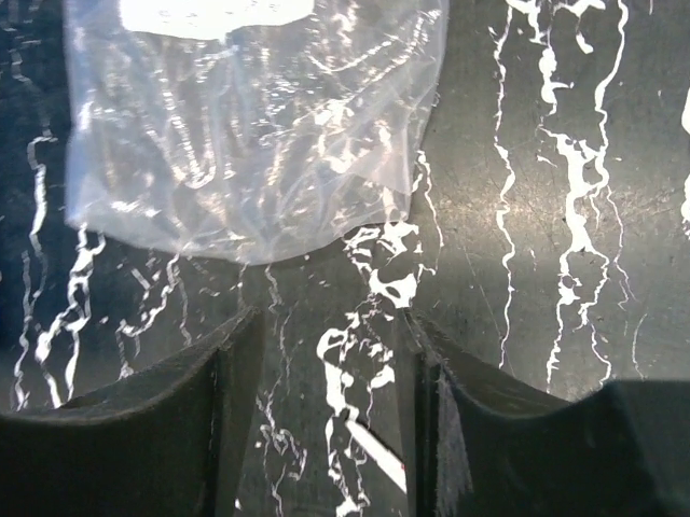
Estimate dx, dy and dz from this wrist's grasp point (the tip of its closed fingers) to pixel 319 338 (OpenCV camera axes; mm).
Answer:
(-9, 30, 132)

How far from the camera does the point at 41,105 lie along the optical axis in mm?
333

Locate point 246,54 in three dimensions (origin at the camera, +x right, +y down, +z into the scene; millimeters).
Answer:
(-61, -127, 291)

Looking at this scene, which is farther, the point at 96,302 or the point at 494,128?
the point at 96,302

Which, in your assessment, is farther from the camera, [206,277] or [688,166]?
[206,277]

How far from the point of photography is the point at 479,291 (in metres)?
0.257

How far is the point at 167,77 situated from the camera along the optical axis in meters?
0.306

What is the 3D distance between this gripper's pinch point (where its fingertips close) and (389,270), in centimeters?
12.5

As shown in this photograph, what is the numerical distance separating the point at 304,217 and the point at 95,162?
0.157m

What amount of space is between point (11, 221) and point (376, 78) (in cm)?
28.1

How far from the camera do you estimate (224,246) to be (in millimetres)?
296

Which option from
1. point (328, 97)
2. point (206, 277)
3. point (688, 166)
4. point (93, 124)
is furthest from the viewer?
point (93, 124)

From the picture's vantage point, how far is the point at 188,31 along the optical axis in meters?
0.282

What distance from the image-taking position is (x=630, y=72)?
0.774 ft

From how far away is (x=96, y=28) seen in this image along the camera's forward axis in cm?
32.0

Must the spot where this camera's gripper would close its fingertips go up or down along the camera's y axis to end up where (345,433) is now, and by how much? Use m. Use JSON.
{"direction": "down", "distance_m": 0.086}

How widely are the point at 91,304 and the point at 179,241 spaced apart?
8.2 centimetres

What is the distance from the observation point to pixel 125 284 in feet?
1.037

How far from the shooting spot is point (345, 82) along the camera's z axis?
27.5cm

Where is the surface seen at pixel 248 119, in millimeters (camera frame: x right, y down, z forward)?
(-60, -86, 291)

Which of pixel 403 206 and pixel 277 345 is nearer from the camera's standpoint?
pixel 403 206

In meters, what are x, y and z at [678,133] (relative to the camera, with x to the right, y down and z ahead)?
(0.168, -0.063, 0.230)

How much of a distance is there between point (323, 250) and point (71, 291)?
18.7 cm

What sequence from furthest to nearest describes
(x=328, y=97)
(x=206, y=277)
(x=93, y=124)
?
(x=93, y=124) → (x=206, y=277) → (x=328, y=97)

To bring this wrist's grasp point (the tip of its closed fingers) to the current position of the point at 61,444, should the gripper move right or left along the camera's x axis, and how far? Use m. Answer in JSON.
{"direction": "left", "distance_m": 0.022}

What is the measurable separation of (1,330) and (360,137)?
11.76 inches

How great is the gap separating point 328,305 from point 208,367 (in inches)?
7.23
